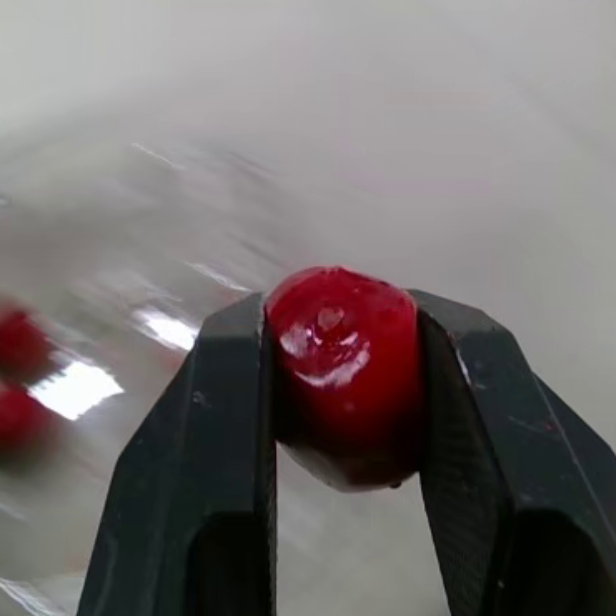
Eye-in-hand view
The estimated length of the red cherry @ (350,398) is 28 mm.
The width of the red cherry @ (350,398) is 17 mm.
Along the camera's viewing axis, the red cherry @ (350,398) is 77 mm out.
